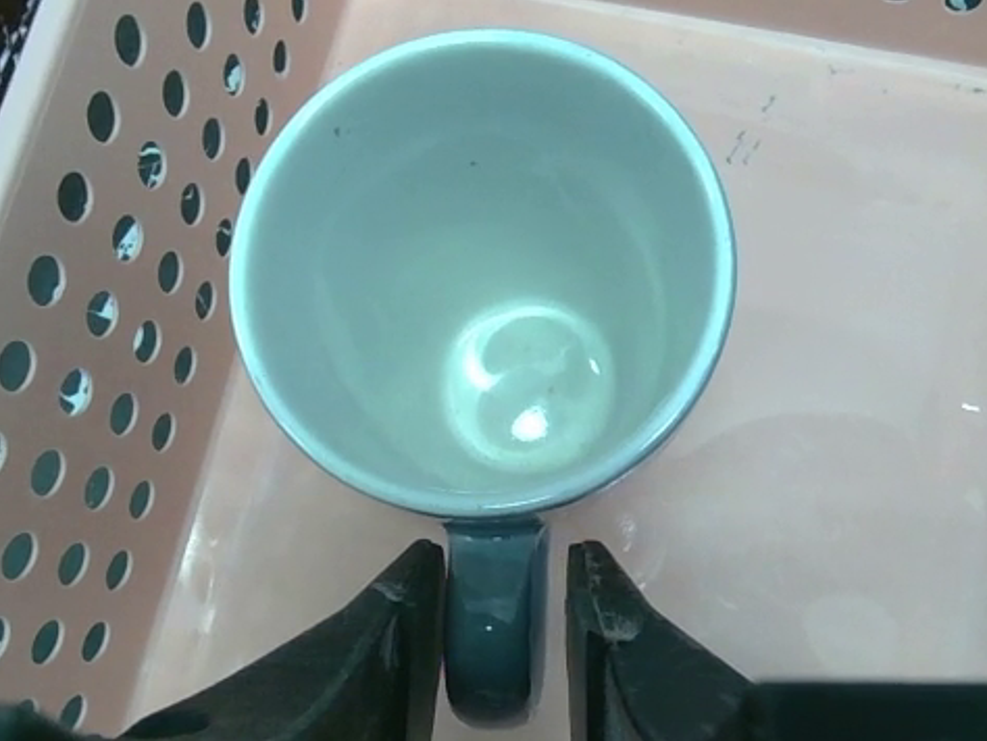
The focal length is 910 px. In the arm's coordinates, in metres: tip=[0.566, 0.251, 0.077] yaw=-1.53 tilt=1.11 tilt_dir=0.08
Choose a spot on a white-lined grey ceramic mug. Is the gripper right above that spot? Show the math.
White-lined grey ceramic mug: pixel (482, 269)
Going straight down, the gripper lands at: (499, 561)
Gap right in the image ~ -0.002 m
Gap up in the image ~ 0.048 m
Image right, in the arm's axes = (cos(yaw), sin(yaw)) = (cos(-1.53), sin(-1.53)) = (0.041, -0.999)
Image up, in the arm's axes = (-sin(yaw), cos(yaw)) = (0.999, 0.041)
Move = gap right * image right + gap up * image up = -0.002 * (0.041, -0.999) + 0.048 * (0.999, 0.041) = (0.048, 0.004) m
New position = tip + move = (0.566, 0.251) + (0.048, 0.004) = (0.614, 0.255) m
Length of the move = sqrt(0.048**2 + 0.004**2) = 0.048 m
Lined up (within 0.02 m)? 0.048 >= 0.02, so no
